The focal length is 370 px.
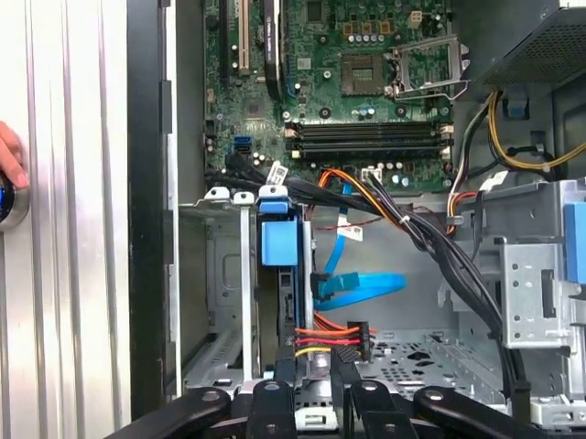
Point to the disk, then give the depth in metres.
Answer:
(276, 245), 0.222 metres

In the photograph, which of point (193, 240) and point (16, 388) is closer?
point (193, 240)

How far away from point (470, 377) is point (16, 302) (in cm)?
45.0

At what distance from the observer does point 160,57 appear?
0.213 metres

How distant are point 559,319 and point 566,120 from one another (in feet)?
0.807

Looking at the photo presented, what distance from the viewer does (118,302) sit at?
39.0 cm

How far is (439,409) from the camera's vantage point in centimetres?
10.4

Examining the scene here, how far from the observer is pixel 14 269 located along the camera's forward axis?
393mm

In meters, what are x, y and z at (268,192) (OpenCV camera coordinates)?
(-0.013, -0.019, 0.222)

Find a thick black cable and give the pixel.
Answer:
[458,265]

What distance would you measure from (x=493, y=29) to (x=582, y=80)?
0.117 metres

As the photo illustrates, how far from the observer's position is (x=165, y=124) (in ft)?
0.702

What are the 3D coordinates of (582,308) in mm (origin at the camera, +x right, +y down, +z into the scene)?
(172, 50, 211)

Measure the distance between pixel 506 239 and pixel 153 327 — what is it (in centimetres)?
25.6

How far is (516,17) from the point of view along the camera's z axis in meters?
0.265

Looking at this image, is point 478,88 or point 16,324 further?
point 16,324

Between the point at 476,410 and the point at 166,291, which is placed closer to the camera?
the point at 476,410

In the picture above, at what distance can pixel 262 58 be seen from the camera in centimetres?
37.1

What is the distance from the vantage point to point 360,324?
232mm
